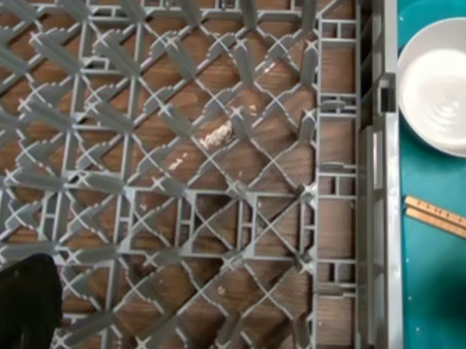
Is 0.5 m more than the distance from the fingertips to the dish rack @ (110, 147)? yes
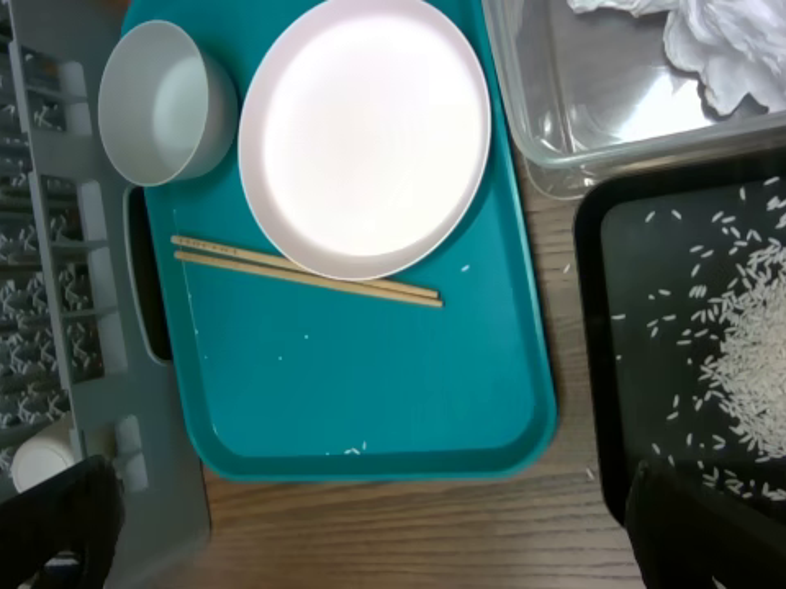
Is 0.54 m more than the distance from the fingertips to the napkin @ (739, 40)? yes
